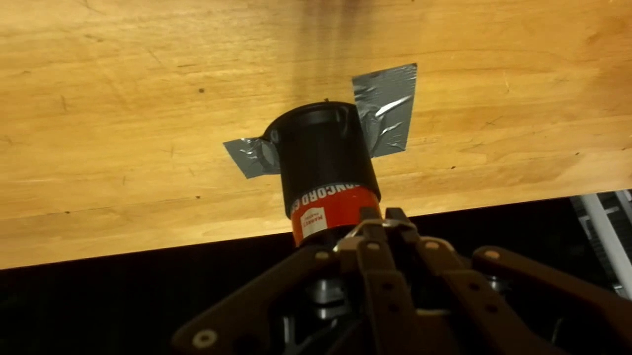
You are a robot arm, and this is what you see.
> what depth is point (527,171) at
approximately 47.1 cm
> Find the real distance, not the image one, between point (162,166) and point (527,171).
approximately 43.7 cm
> What's the range from the camera to point (249,184)?
approximately 39.0 cm
